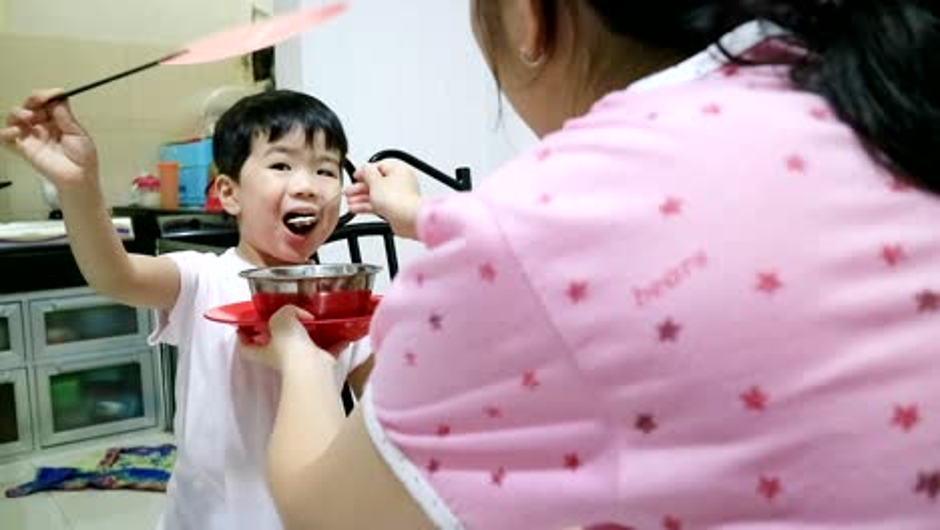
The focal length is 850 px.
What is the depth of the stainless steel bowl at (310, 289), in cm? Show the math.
Endpoints: (239, 274), (378, 272)
Physical span ≈ 15.7 cm
Span in pixels = √((378 - 239)² + (274 - 272)²) = 139 px
Depth = focal length · physical span / span in pixels = 850 · 15.7 / 139 = 96.0 cm
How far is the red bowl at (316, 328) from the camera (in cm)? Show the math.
Endpoints: (203, 315), (375, 308)
Physical span ≈ 19.6 cm
Span in pixels = √((375 - 203)² + (315 - 308)²) = 172 px
Depth = focal length · physical span / span in pixels = 850 · 19.6 / 172 = 96.9 cm
